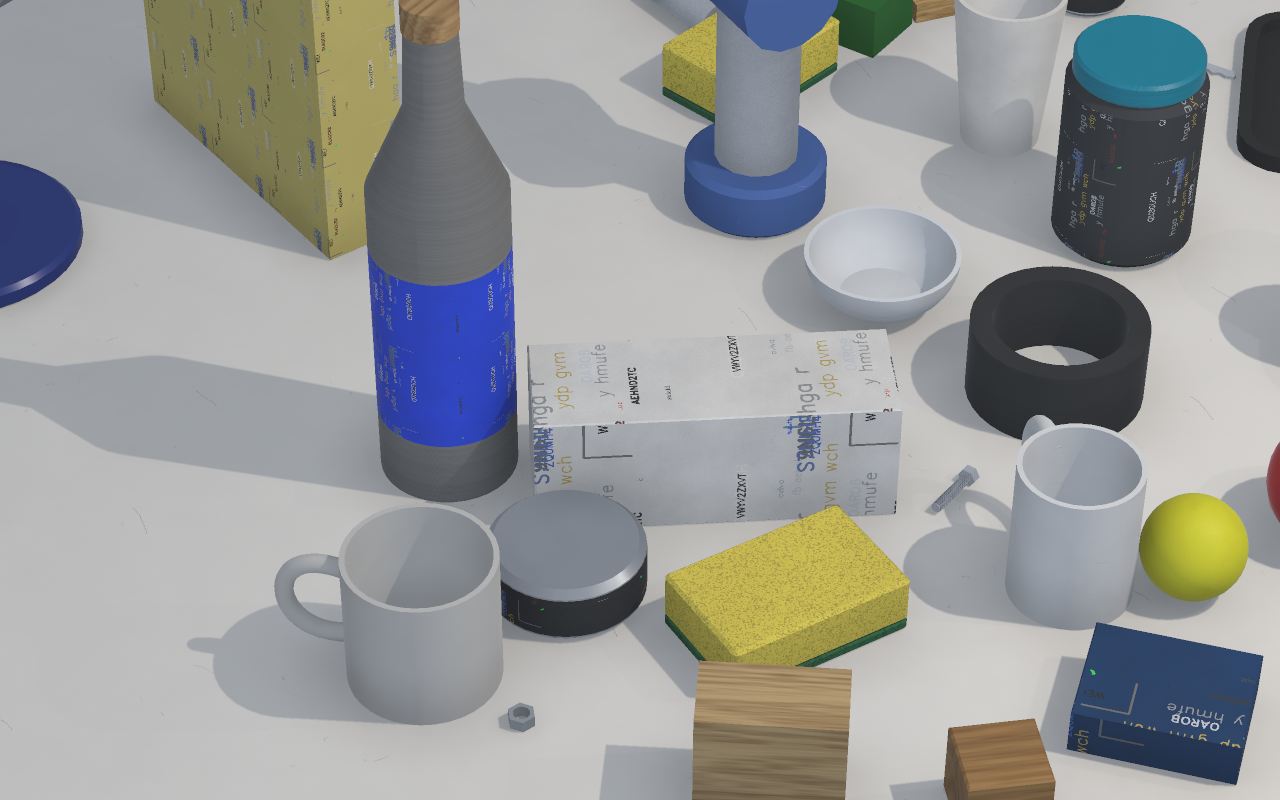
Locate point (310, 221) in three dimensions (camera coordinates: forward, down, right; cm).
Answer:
(202.8, -10.6, -19.5)

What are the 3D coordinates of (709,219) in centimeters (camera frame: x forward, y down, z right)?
(204.5, -10.8, 4.1)

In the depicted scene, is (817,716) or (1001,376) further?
(1001,376)

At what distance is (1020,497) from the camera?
1.759 metres

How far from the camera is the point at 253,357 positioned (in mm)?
1959

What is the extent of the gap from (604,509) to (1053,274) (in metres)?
0.313

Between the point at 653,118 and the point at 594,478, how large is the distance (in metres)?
0.384

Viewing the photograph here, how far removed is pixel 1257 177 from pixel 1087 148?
0.167 meters

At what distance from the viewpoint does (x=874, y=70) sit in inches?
85.79

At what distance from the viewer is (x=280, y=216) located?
2.061 metres

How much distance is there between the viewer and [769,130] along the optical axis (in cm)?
201.3

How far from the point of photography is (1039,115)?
82.62 inches

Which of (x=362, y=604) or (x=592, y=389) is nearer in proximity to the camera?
(x=362, y=604)

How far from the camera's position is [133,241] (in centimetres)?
204.2

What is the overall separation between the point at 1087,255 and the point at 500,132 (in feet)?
1.231

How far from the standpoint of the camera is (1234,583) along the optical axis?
1788 millimetres

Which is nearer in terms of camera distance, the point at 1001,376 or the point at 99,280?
the point at 1001,376
